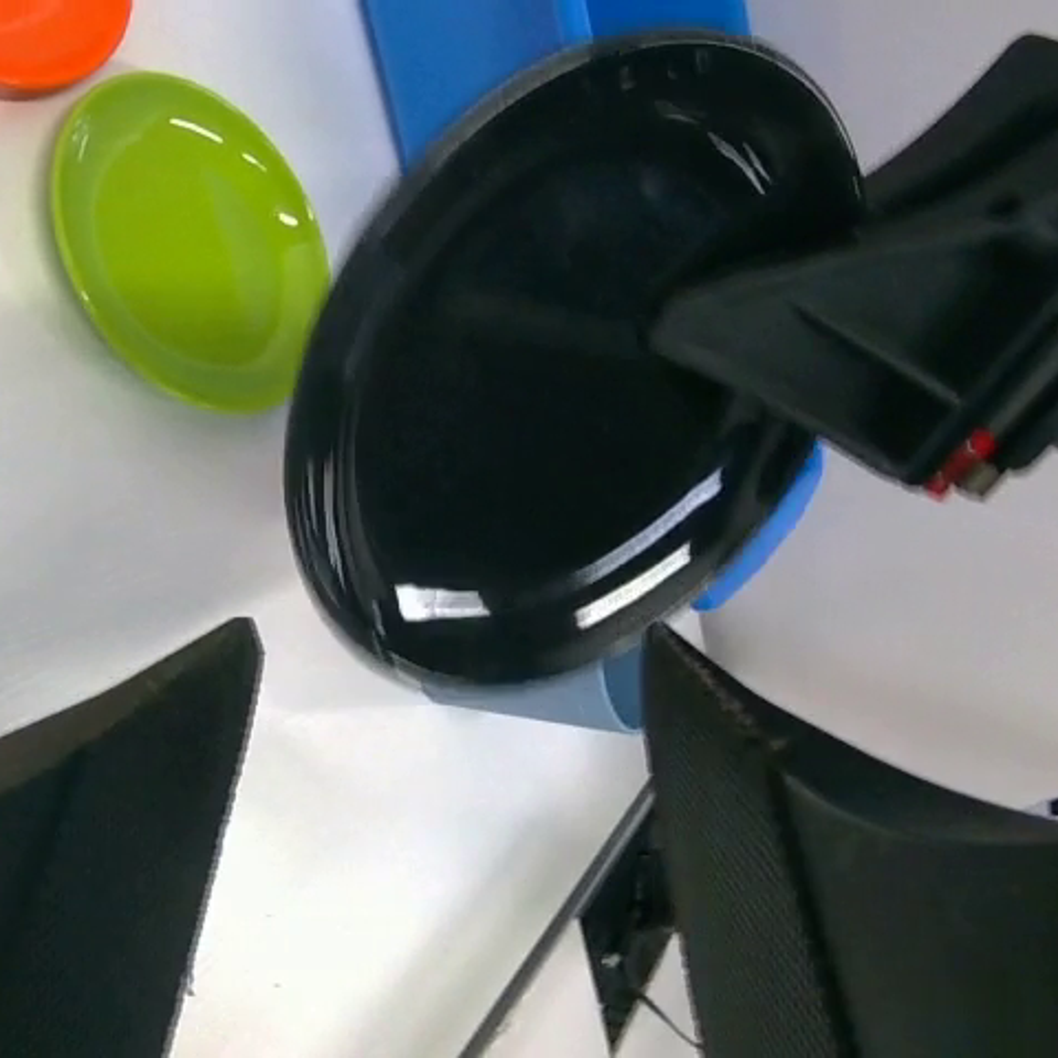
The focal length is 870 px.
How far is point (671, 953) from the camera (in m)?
0.744
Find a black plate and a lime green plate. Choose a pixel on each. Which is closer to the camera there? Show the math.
Black plate: pixel (514, 486), depth ≈ 21.4 cm
Lime green plate: pixel (192, 252), depth ≈ 39.4 cm
Depths: 21.4 < 39.4
Answer: black plate
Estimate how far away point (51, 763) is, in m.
0.084
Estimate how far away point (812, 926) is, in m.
0.071
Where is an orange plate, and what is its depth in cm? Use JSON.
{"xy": [25, 45], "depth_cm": 33.1}
